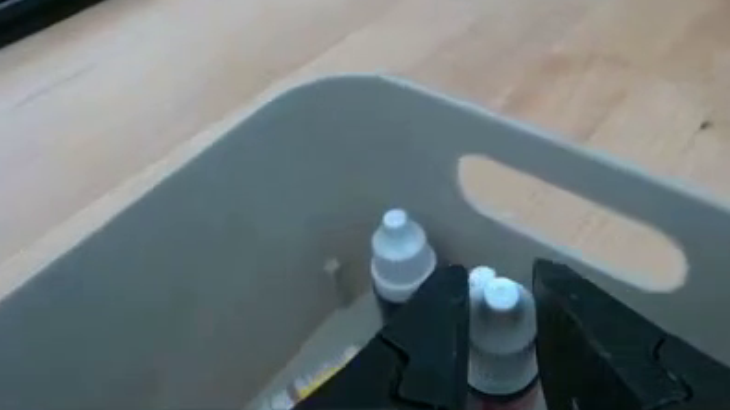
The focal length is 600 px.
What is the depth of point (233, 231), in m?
0.145
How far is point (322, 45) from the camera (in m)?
0.308
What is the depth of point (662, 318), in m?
0.129
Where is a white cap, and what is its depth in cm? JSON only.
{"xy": [403, 253], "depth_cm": 15.0}
